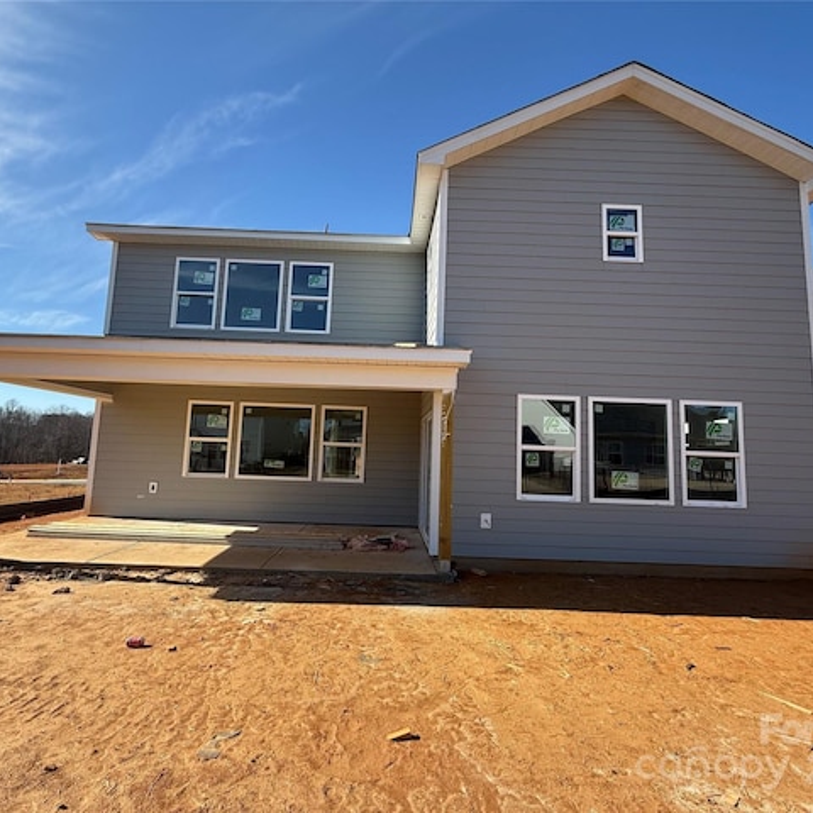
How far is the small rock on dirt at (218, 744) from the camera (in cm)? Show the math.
Endpoints: (200, 759), (238, 728)
Physical size ≈ 27.5 cm
Size in pixels = √((238 - 200)² + (759 - 728)²) = 49 px
Focal length ≈ 490 px
Distance = focal length × physical size / size in pixels = 490 × 27.5 / 49 = 275.0 cm
